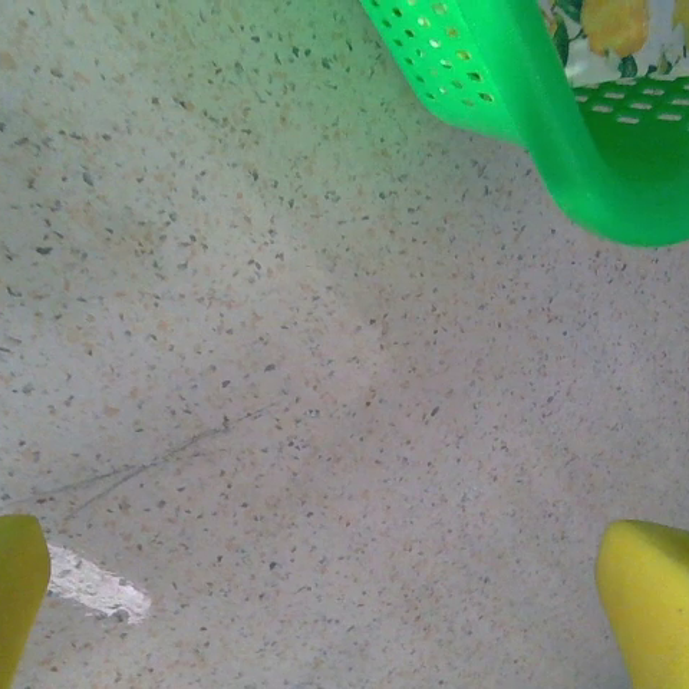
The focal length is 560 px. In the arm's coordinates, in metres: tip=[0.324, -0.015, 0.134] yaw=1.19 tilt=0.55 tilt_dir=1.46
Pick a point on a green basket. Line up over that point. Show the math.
Green basket: at (513, 101)
Spot straight below the gripper: (142, 343)
Gap right in the image ≈ 0.074 m
Gap up in the image ≈ 0.074 m
Image right, in the arm's axes = (cos(yaw), sin(yaw)) = (cos(1.19), sin(1.19)) = (0.372, 0.928)
Image up, in the arm's axes = (-sin(yaw), cos(yaw)) = (-0.928, 0.372)
Move = gap right × image right + gap up × image up = 0.074 × (0.372, 0.928) + 0.074 × (-0.928, 0.372) = (-0.041, 0.096) m
Target = tip + move = (0.324, -0.015) + (-0.041, 0.096) = (0.283, 0.081) m
Distance to move = √((-0.041)² + 0.096²) = 0.104 m
Lined up before moving (within 0.02 m)? 0.104 ≥ 0.02, so no
